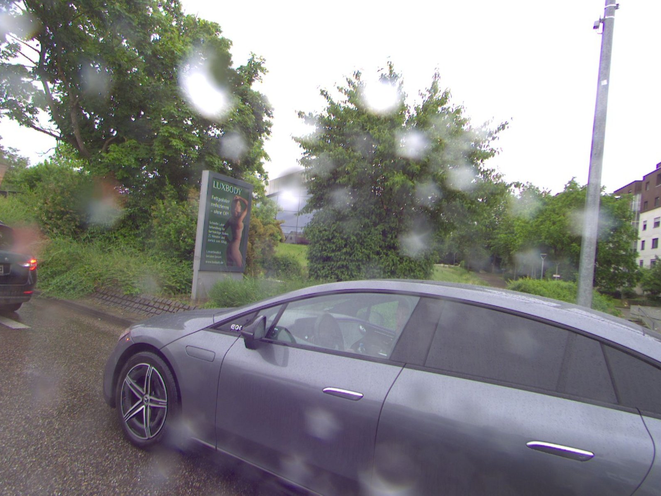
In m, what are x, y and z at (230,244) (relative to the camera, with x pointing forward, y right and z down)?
(8.68, -2.16, -0.08)

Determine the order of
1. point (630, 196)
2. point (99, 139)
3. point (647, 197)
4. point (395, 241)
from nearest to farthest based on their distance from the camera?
1. point (395, 241)
2. point (99, 139)
3. point (630, 196)
4. point (647, 197)

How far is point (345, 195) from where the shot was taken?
309 inches

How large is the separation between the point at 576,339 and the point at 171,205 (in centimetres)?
981

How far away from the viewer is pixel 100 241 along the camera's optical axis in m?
10.7

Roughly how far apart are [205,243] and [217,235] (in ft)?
1.29

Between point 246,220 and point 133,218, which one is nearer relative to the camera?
point 246,220

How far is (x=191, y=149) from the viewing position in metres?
10.1

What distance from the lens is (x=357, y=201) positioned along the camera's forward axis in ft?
24.9

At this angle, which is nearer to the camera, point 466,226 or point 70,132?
point 466,226

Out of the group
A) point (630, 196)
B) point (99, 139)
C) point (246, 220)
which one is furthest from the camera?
point (630, 196)

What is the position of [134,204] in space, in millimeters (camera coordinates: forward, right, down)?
(10717, -5265, -1125)

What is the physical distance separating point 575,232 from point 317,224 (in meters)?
37.0

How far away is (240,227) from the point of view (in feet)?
29.5

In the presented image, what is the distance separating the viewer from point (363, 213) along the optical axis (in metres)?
7.51

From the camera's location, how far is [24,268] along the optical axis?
585 centimetres

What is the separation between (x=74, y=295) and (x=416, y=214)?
7.16 m

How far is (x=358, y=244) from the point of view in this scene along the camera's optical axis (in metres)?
7.36

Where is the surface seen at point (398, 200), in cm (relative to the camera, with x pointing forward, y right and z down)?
(731, 119, -81)

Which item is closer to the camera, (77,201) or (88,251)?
(88,251)

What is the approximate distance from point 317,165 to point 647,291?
198 ft

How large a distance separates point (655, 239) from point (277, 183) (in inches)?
2057

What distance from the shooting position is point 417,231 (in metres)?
7.90
